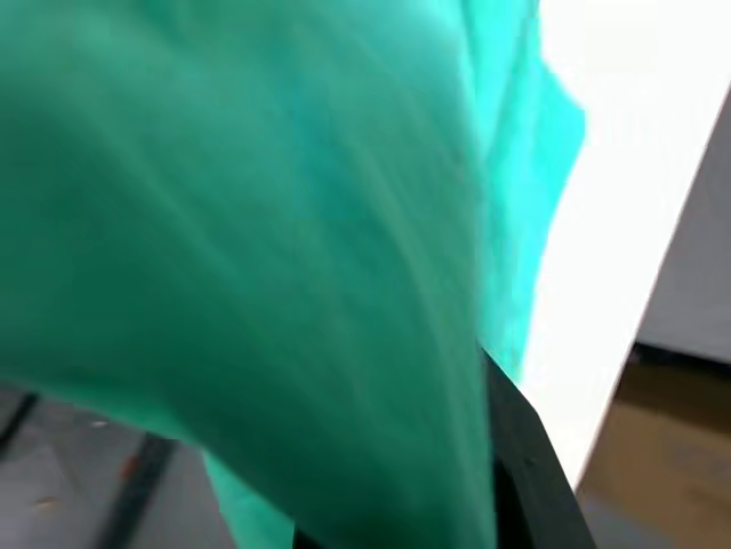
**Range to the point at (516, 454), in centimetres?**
Roughly 6.5 cm from the viewpoint.

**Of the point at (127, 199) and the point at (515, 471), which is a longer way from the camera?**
The point at (127, 199).

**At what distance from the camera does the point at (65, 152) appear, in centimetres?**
The depth is 9.3 cm.

